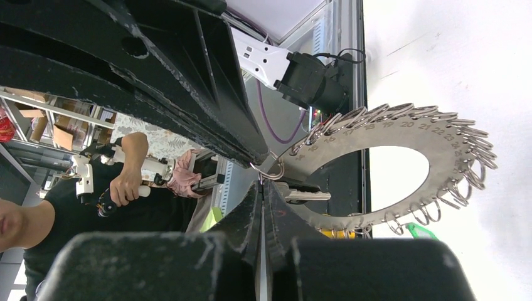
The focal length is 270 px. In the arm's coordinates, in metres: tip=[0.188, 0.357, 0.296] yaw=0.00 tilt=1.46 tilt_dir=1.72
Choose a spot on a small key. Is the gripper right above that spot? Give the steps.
Small key: pixel (292, 194)
Spot straight below the gripper: (473, 241)
Offset right in the picture ≈ -0.007 m
Offset up in the picture ≈ 0.002 m
Picture right, in the arm's axes = (cos(yaw), sin(yaw)) = (cos(0.00), sin(0.00)) = (1.000, 0.000)
Picture up, in the arm's axes = (-sin(yaw), cos(yaw)) = (0.000, 1.000)
Move = offset right × picture right + offset up × picture up = -0.007 × (1.000, 0.000) + 0.002 × (0.000, 1.000) = (-0.007, 0.002) m
New position = tip + move = (0.188, 0.357) + (-0.007, 0.002) = (0.181, 0.359) m
Distance to move = √((-0.007)² + 0.002²) = 0.007 m
Lined up (within 0.02 m)? 0.007 < 0.02, so yes
